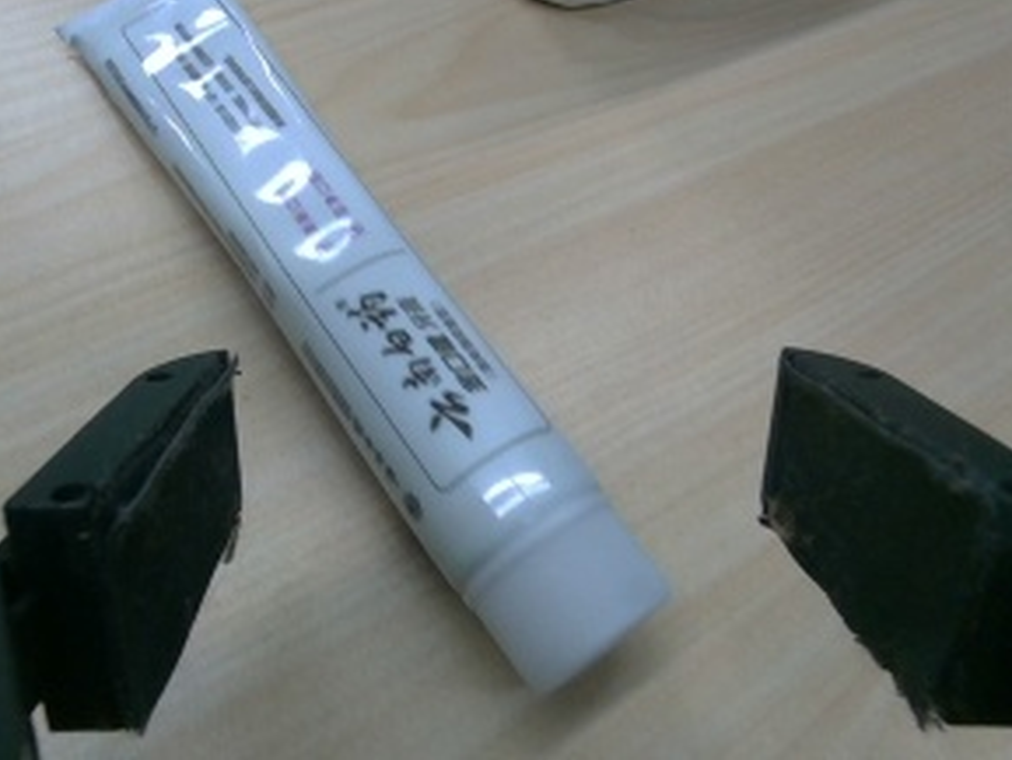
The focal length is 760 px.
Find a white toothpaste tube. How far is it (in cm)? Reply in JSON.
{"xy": [541, 558], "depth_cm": 11.4}
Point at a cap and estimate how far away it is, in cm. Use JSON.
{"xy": [576, 590], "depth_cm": 11.2}
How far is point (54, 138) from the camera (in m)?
0.182
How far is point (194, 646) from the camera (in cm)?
12.6
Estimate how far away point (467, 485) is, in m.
0.118
